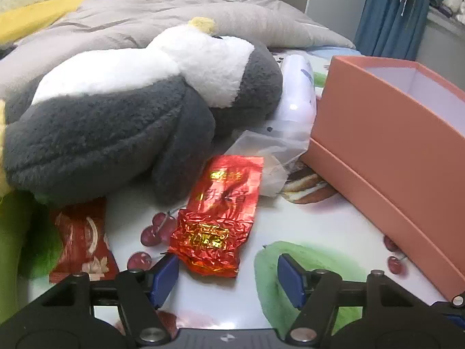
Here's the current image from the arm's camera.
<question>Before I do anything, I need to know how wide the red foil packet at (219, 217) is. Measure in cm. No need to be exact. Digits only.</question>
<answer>5</answer>
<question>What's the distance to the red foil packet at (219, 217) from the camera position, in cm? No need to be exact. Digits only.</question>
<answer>18</answer>
